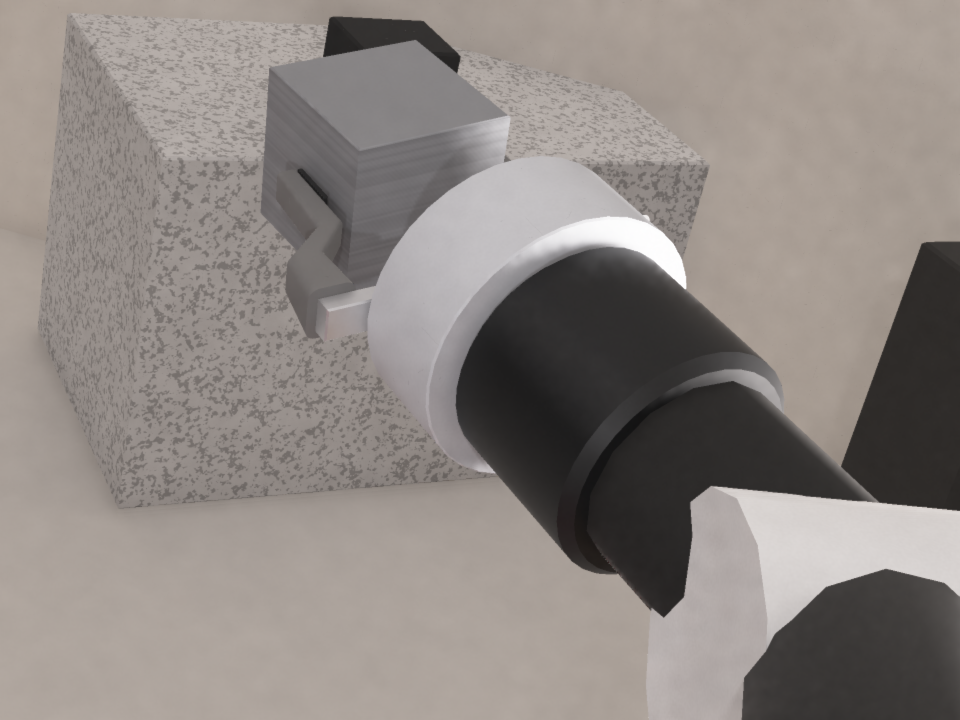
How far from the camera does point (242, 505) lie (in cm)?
256.9

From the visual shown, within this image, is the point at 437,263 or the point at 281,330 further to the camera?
the point at 281,330

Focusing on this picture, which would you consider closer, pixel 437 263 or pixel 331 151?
pixel 437 263

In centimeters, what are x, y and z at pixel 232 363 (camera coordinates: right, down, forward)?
(-34.9, 0.5, 244.6)

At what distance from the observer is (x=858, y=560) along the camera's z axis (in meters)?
0.351

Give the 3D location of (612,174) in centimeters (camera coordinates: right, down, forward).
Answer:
(19.5, -27.3, 255.7)

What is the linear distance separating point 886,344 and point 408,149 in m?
1.623

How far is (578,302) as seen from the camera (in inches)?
16.64

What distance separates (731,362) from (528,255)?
5.8cm

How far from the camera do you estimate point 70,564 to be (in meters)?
2.365

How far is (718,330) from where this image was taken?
1.381 feet

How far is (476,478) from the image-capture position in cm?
276.5

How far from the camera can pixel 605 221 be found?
0.439m

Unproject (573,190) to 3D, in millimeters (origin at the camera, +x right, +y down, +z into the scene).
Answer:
(24, -44, 447)

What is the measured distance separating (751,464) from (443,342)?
3.44 inches

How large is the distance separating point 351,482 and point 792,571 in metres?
2.327

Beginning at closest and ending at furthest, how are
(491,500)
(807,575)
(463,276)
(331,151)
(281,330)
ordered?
(807,575), (463,276), (331,151), (281,330), (491,500)

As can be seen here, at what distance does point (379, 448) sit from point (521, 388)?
7.322 ft

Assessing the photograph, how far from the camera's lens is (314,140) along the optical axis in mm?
500

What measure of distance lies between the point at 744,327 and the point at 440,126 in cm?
251.4

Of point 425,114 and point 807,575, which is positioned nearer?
point 807,575

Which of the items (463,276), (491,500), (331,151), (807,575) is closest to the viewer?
(807,575)

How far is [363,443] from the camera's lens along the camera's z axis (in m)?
2.624
